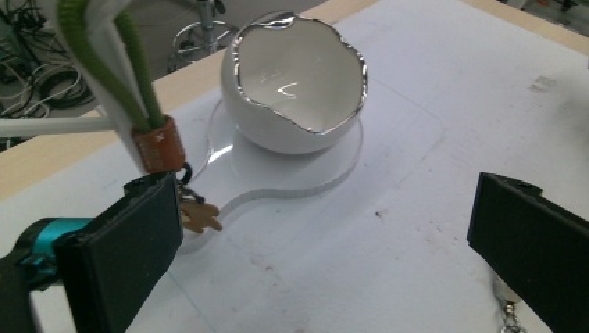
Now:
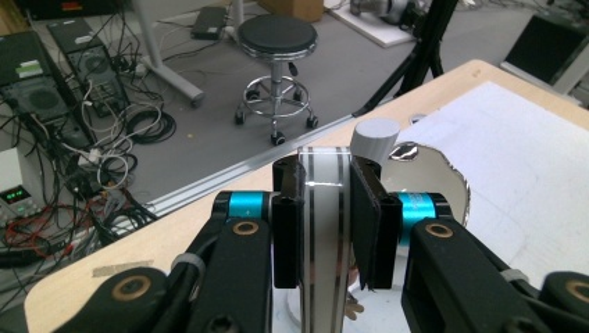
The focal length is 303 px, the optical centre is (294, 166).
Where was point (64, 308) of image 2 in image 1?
out of view
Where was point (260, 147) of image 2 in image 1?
hidden
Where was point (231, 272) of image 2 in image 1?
on the gripper
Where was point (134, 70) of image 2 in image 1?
[42, 26]
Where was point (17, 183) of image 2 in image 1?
out of view
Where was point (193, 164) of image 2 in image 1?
hidden
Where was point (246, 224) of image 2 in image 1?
on the gripper
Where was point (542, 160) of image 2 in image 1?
[467, 54]
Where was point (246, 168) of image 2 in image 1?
hidden
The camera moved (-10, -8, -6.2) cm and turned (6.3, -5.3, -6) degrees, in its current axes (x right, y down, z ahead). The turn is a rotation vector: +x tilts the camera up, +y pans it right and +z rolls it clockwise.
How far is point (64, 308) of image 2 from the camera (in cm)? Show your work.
Same point in image 1: out of view, so can't triangulate
Depth by eye ≈ 33.1 cm
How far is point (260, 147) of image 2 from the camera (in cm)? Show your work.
Same point in image 1: hidden, so can't triangulate
Depth by eye ≈ 137.6 cm
